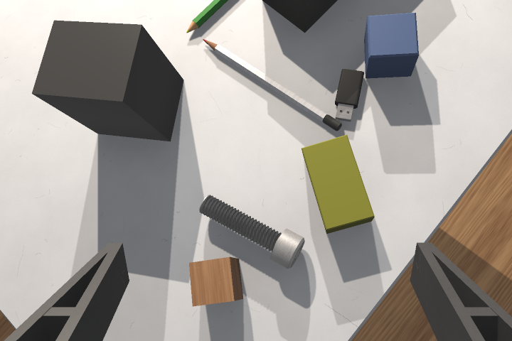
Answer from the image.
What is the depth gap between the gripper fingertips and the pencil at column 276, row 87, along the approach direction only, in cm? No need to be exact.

Looks like 23 cm.

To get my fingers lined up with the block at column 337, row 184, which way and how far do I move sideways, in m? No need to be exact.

0.05 m to the right, more or less.

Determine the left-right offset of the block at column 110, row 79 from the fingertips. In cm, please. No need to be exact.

Should be 10 cm to the left.

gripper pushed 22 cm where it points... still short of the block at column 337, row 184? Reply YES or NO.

NO

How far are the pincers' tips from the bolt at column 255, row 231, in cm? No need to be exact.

roughly 17 cm

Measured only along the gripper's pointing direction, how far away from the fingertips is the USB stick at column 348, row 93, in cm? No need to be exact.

About 21 cm, forward only.

